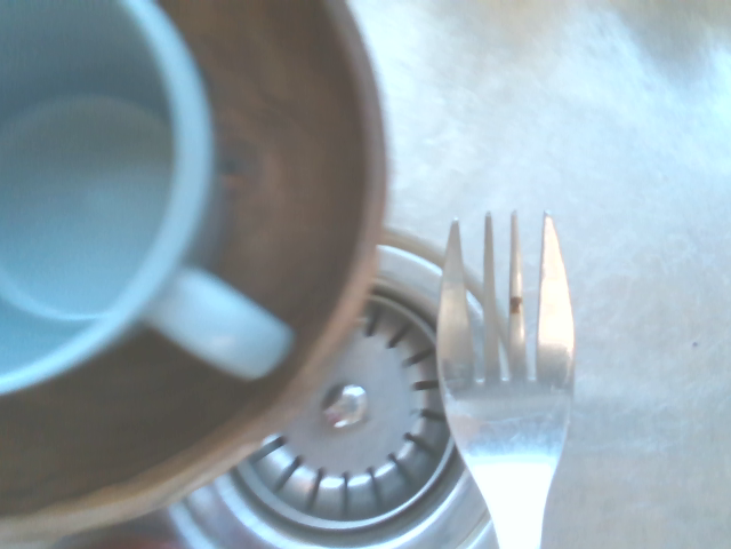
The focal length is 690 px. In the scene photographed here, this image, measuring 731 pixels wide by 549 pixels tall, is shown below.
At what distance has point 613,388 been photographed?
23.2 centimetres

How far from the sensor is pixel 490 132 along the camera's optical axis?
24.4 centimetres

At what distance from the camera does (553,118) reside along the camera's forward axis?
0.242 m

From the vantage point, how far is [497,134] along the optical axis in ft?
0.801

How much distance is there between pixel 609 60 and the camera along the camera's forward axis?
0.795 ft

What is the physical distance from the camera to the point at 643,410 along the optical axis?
232mm

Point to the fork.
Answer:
[508,390]

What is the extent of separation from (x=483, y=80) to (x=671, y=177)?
7.4 cm

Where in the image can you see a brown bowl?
(321, 229)

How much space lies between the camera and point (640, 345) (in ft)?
0.766

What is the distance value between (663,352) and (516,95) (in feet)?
0.331

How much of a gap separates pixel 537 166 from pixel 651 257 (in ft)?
0.165

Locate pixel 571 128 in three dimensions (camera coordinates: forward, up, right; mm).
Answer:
(243, 49, 71)

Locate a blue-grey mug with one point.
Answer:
(80, 195)

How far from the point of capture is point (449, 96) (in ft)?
0.806

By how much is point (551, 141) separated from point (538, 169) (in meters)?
0.011

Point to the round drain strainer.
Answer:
(355,459)

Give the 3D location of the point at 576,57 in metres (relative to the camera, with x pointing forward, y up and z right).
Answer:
(0.242, 0.073, 0.073)
